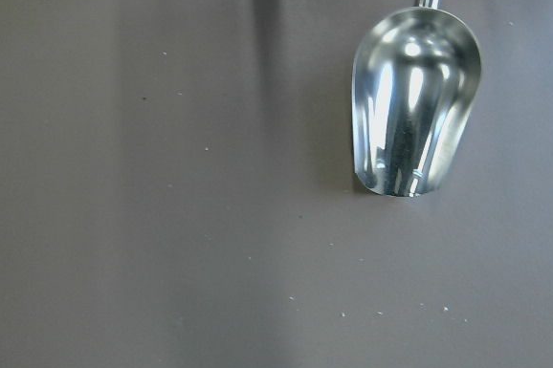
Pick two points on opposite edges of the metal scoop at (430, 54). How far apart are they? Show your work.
Actual size ≈ 9.3 cm
Edges: (356, 54), (479, 54)
Size in pixels = 479 - 356 = 123 px
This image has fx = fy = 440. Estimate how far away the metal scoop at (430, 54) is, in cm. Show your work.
Depth = focal length * actual size / size in pixels = 440 * 9.3 / 123 = 33.3 cm
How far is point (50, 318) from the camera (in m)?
0.357
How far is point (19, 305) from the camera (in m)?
0.359
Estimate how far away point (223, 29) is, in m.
0.388
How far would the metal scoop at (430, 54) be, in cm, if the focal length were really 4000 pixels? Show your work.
Depth = focal length * actual size / size in pixels = 4000 * 9.3 / 123 = 302.4 cm
